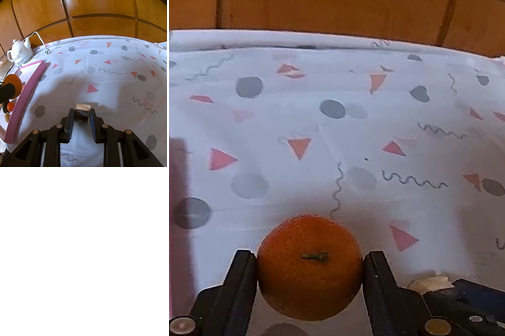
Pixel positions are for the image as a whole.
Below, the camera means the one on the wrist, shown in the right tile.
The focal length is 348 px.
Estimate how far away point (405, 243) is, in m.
0.27
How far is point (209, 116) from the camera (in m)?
0.34
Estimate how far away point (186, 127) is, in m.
0.32
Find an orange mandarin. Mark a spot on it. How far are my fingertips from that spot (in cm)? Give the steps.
Where the fingertips would meet: at (307, 256), depth ≈ 13.1 cm
Orange mandarin: at (309, 266), depth ≈ 10.7 cm
Ahead = object depth − fingertip depth = 10.7 − 13.1 = -2.4 cm
Right of the fingertips ≈ 0.1 cm
Down from the fingertips ≈ -0.3 cm
Distance = √(ahead² + right² + down²) = √((-2.4)² + 0.1² + (-0.3)²) = 2.4 cm
